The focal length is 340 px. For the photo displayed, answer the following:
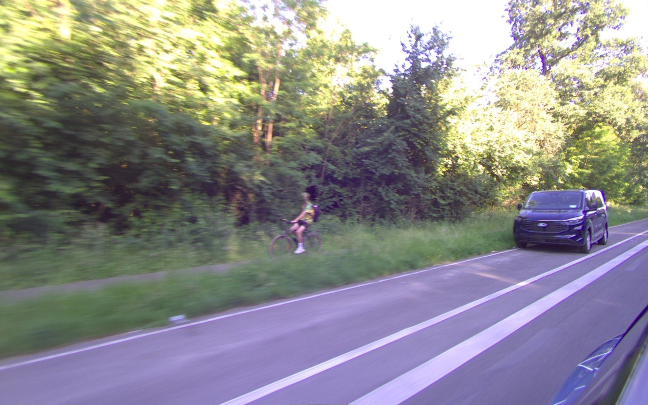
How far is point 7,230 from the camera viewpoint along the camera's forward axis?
695 cm

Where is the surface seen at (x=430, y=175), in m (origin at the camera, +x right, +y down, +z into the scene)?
(4.77, -0.97, 14.43)

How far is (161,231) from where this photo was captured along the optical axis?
916 cm

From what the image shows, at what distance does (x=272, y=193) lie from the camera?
41.5 ft

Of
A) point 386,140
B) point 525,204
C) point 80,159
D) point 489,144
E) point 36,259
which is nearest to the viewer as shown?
point 36,259

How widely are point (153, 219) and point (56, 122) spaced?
11.4 ft

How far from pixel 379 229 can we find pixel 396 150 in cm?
328

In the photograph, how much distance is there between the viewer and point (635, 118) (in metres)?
27.2

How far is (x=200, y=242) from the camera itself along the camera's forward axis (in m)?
8.77

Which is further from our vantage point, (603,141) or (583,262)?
(603,141)

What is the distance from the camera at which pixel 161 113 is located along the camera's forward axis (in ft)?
24.5

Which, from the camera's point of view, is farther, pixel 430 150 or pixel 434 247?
pixel 430 150

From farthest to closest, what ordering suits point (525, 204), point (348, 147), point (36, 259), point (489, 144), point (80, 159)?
point (489, 144) > point (348, 147) > point (525, 204) > point (80, 159) > point (36, 259)

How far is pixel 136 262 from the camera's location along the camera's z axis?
7.65m

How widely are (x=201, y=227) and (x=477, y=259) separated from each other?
733 cm

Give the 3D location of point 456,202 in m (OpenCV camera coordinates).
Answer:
(8.04, 0.20, 19.71)

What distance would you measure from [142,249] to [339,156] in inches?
358

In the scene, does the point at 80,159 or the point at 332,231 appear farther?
the point at 332,231

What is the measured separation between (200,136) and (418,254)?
6226 mm

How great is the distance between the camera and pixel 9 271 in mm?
6221

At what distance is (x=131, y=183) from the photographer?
875 centimetres

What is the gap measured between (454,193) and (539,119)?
13.3 metres

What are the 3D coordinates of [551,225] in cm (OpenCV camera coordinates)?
(706, 80, 1019)
